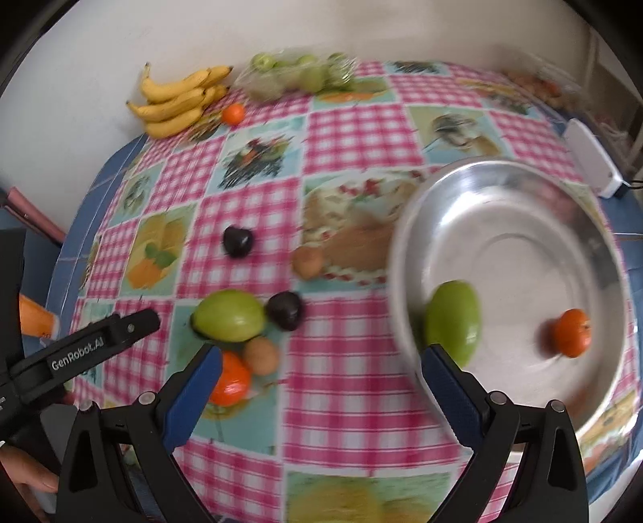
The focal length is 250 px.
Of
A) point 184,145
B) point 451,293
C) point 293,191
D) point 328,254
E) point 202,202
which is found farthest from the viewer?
point 184,145

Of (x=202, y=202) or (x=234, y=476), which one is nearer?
(x=234, y=476)

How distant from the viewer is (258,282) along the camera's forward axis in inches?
7.79

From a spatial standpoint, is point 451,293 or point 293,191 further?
point 293,191

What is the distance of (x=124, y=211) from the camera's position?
1.017ft

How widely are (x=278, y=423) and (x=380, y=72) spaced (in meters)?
0.492

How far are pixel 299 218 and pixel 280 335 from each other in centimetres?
10.1

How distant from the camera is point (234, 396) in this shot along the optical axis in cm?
14.2

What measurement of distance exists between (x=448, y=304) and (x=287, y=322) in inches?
4.08

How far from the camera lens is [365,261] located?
0.184 meters

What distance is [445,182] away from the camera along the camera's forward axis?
16.1 cm

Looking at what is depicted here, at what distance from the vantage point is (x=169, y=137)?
0.378m

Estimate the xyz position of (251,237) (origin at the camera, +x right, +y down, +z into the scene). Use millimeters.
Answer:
(-57, -33, 198)

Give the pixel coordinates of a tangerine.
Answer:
(573, 332)

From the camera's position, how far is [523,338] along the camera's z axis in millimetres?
133

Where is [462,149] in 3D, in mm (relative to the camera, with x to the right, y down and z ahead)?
(152, -136, 206)

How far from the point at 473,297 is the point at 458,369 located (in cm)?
6.3

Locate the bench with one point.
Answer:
[362, 133]

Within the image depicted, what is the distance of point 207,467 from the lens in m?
0.141
